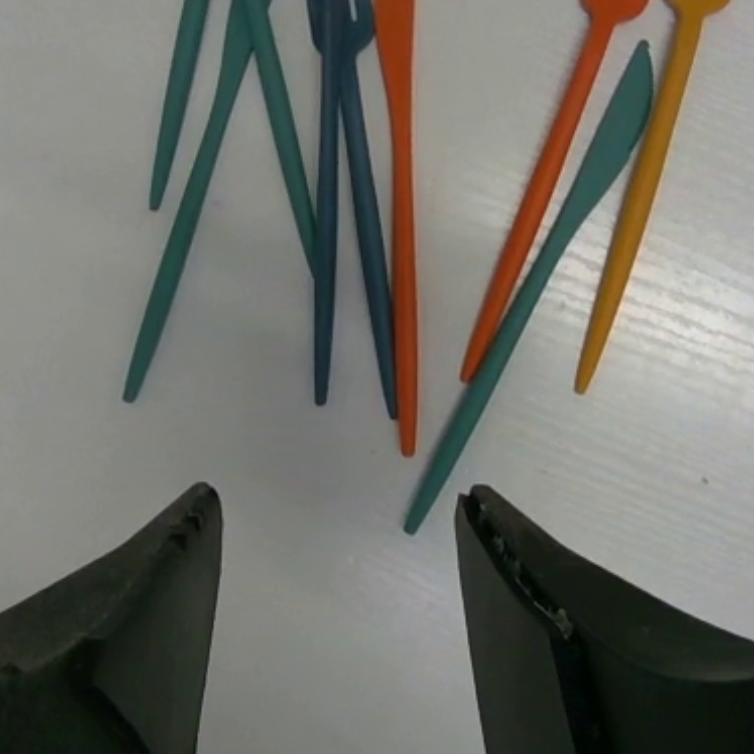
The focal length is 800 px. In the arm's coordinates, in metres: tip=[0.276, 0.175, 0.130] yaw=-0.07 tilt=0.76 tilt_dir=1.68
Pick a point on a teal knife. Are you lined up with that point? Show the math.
Teal knife: pixel (541, 281)
Going straight down, the gripper lands at: (408, 401)
Offset right in the picture ≈ 0.046 m
Offset up in the picture ≈ 0.042 m
Picture right, in the arm's axes = (cos(yaw), sin(yaw)) = (cos(-0.07), sin(-0.07)) = (0.998, -0.070)
Picture up, in the arm's axes = (-sin(yaw), cos(yaw)) = (0.070, 0.998)
Move = offset right × picture right + offset up × picture up = 0.046 × (0.998, -0.070) + 0.042 × (0.070, 0.998) = (0.049, 0.039) m
Goal = tip + move = (0.276, 0.175) + (0.049, 0.039) = (0.325, 0.214) m
Distance to move = √(0.049² + 0.039²) = 0.063 m
Lined up (within 0.02 m)? 0.063 ≥ 0.02, so no
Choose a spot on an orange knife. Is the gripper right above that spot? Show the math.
Orange knife: pixel (398, 150)
Going straight down, the gripper lands at: (408, 401)
Offset right in the picture ≈ -0.003 m
Offset up in the picture ≈ 0.089 m
Picture right, in the arm's axes = (cos(yaw), sin(yaw)) = (cos(-0.07), sin(-0.07)) = (0.998, -0.070)
Picture up, in the arm's axes = (-sin(yaw), cos(yaw)) = (0.070, 0.998)
Move = offset right × picture right + offset up × picture up = -0.003 × (0.998, -0.070) + 0.089 × (0.070, 0.998) = (0.003, 0.089) m
Goal = tip + move = (0.276, 0.175) + (0.003, 0.089) = (0.279, 0.264) m
Distance to move = √(0.003² + 0.089²) = 0.089 m
Lined up (within 0.02 m)? 0.089 ≥ 0.02, so no
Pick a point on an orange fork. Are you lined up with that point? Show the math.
Orange fork: pixel (565, 128)
Going straight down, the gripper lands at: (408, 401)
Offset right in the picture ≈ 0.054 m
Offset up in the picture ≈ 0.094 m
Picture right, in the arm's axes = (cos(yaw), sin(yaw)) = (cos(-0.07), sin(-0.07)) = (0.998, -0.070)
Picture up, in the arm's axes = (-sin(yaw), cos(yaw)) = (0.070, 0.998)
Move = offset right × picture right + offset up × picture up = 0.054 × (0.998, -0.070) + 0.094 × (0.070, 0.998) = (0.060, 0.090) m
Goal = tip + move = (0.276, 0.175) + (0.060, 0.090) = (0.336, 0.265) m
Distance to move = √(0.060² + 0.090²) = 0.108 m
Lined up (within 0.02 m)? 0.108 ≥ 0.02, so no
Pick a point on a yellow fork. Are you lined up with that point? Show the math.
Yellow fork: pixel (656, 150)
Going straight down, the gripper lands at: (408, 401)
Offset right in the picture ≈ 0.083 m
Offset up in the picture ≈ 0.085 m
Picture right, in the arm's axes = (cos(yaw), sin(yaw)) = (cos(-0.07), sin(-0.07)) = (0.998, -0.070)
Picture up, in the arm's axes = (-sin(yaw), cos(yaw)) = (0.070, 0.998)
Move = offset right × picture right + offset up × picture up = 0.083 × (0.998, -0.070) + 0.085 × (0.070, 0.998) = (0.089, 0.079) m
Goal = tip + move = (0.276, 0.175) + (0.089, 0.079) = (0.365, 0.254) m
Distance to move = √(0.089² + 0.079²) = 0.119 m
Lined up (within 0.02 m)? 0.119 ≥ 0.02, so no
